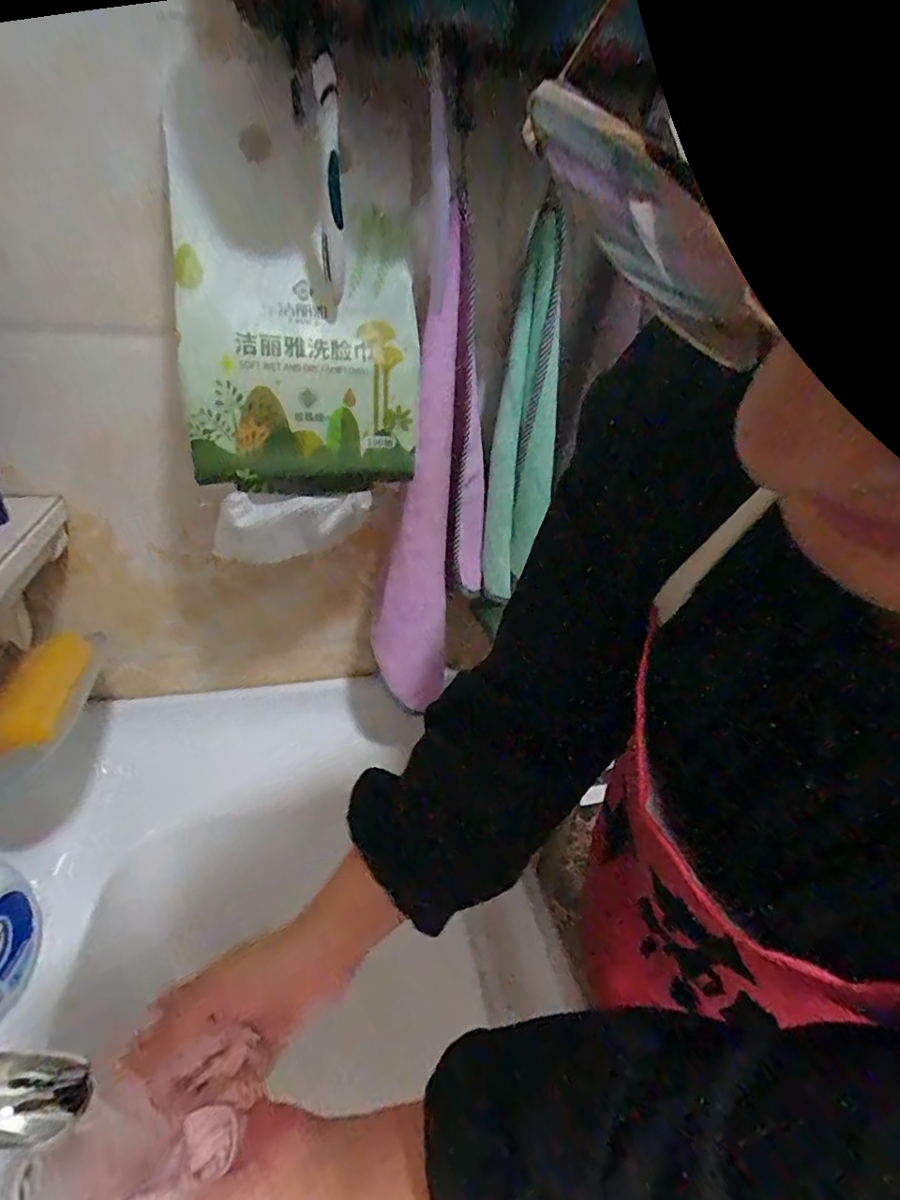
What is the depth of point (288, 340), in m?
0.34
